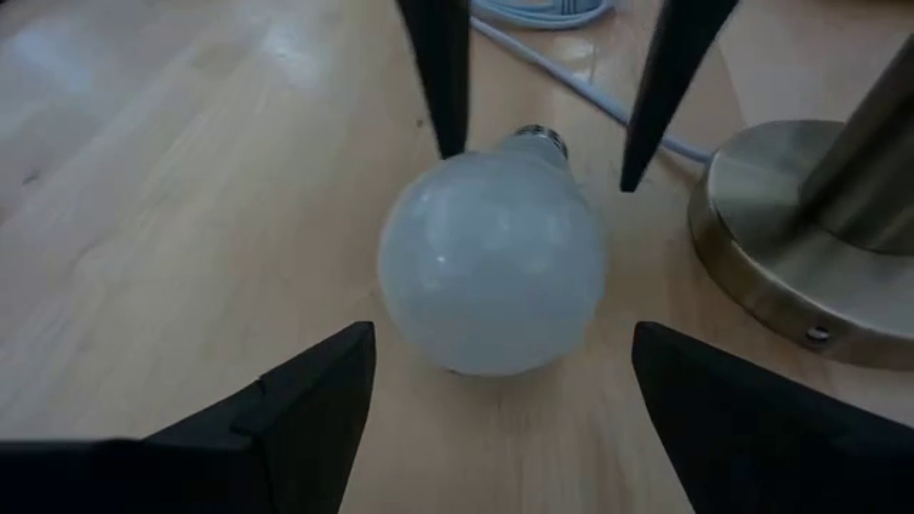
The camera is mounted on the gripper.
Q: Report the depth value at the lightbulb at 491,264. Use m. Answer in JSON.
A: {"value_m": 0.099}
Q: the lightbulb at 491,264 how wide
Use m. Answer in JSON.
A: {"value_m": 0.055}
